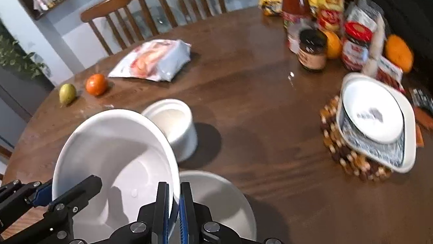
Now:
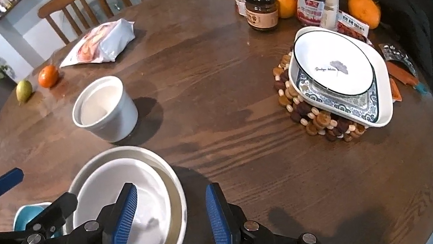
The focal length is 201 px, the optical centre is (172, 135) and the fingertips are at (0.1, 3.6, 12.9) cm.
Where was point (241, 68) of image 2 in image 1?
[292, 106]
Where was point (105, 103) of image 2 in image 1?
[170, 125]
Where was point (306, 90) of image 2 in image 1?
[348, 135]
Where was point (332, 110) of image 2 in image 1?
[367, 154]
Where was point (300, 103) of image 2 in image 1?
[342, 146]
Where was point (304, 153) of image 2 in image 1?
[340, 190]
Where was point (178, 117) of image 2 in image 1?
[235, 147]
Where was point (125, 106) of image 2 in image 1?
[190, 131]
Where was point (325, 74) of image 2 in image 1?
[365, 121]
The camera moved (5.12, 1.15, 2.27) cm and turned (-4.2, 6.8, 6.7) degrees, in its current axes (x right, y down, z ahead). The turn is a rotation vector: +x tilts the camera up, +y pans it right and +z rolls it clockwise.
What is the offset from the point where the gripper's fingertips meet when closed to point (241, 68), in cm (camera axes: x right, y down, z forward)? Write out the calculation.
In image 1: (292, 106)
Lens distortion: too large to triangulate
Estimated depth ≈ 27.8 cm
Right of the camera ≈ 10.4 cm
Down from the camera ≈ -10.0 cm
Offset = (right, down, depth) - fingertips = (10.4, -10.0, 27.8) - (0.1, 3.6, 12.9) = (10.3, -13.6, 14.9) cm
If I closed now, would that point be between the fingertips? no
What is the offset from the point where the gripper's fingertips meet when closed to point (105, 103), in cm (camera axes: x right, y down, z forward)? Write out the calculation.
In image 1: (170, 125)
Lens distortion: too large to triangulate
Estimated depth ≈ 29.8 cm
Right of the camera ≈ -10.4 cm
Down from the camera ≈ -5.0 cm
Offset = (right, down, depth) - fingertips = (-10.4, -5.0, 29.8) - (0.1, 3.6, 12.9) = (-10.5, -8.6, 16.9) cm
If I closed now, would that point be between the fingertips? no
